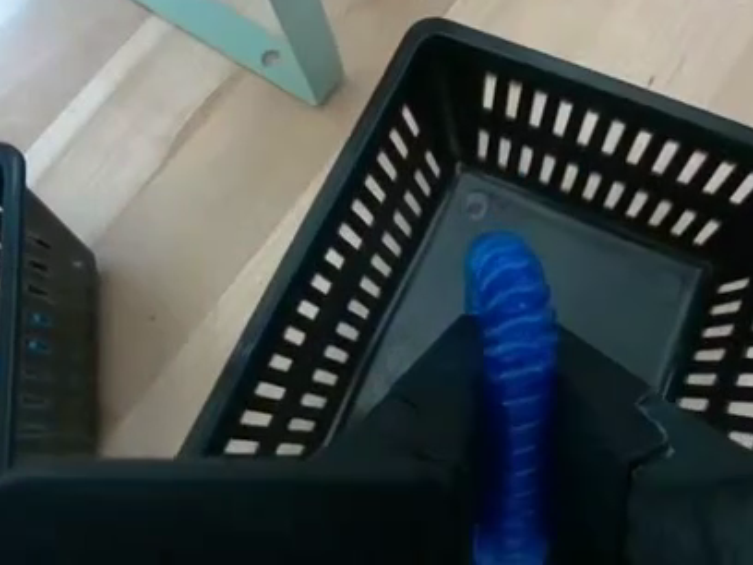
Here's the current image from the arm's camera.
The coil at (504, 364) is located 0.9 inches from the end effector's fingertips.
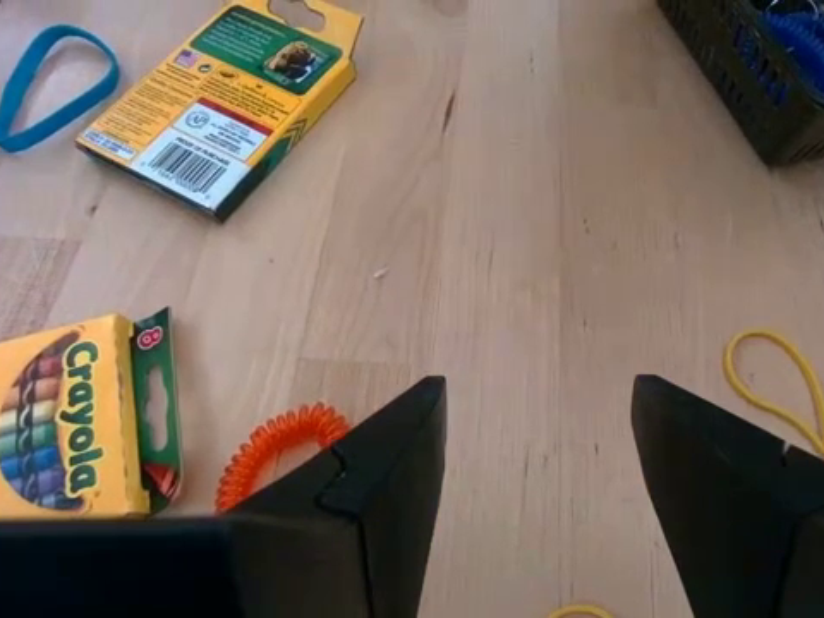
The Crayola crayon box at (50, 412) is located 6.6 inches from the end effector's fingertips.
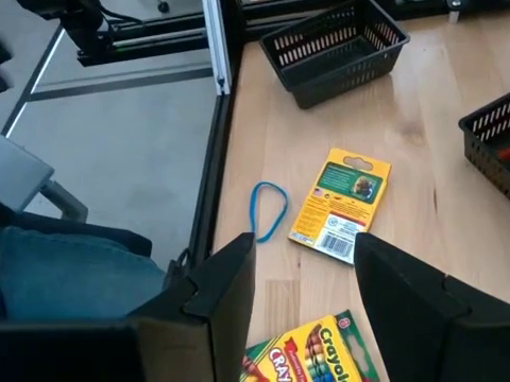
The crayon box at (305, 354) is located 8.8 inches from the end effector's fingertips.
